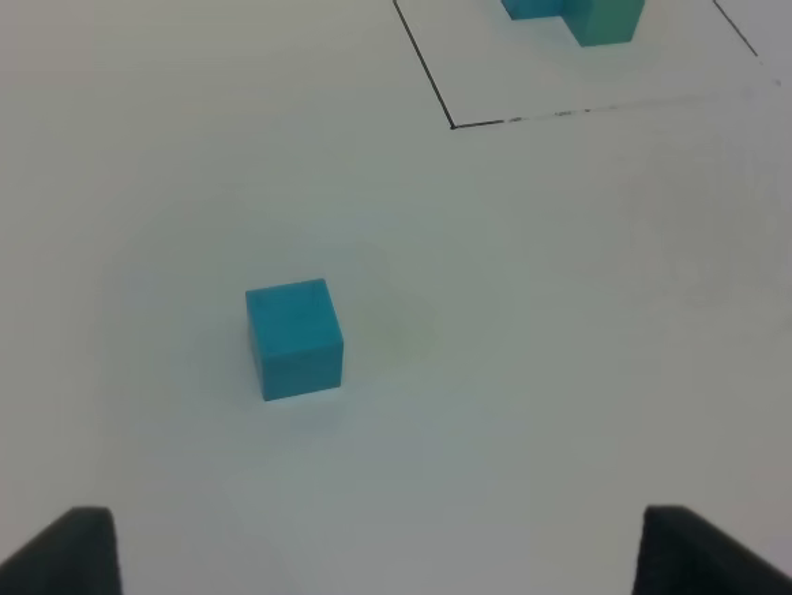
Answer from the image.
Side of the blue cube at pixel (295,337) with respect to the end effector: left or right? left
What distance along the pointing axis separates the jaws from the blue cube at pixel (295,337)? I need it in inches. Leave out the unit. 9.5
